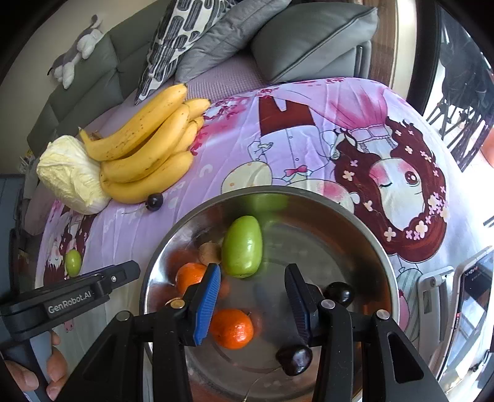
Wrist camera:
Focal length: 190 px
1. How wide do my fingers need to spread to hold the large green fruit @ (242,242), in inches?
1.3 inches
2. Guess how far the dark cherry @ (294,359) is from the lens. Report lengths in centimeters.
11.4 centimeters
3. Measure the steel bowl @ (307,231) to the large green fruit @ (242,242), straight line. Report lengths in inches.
2.4 inches
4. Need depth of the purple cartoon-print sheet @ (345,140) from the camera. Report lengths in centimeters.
20.3 centimeters
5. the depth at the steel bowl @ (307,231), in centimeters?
16.9 centimeters
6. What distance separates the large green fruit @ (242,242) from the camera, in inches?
6.1 inches
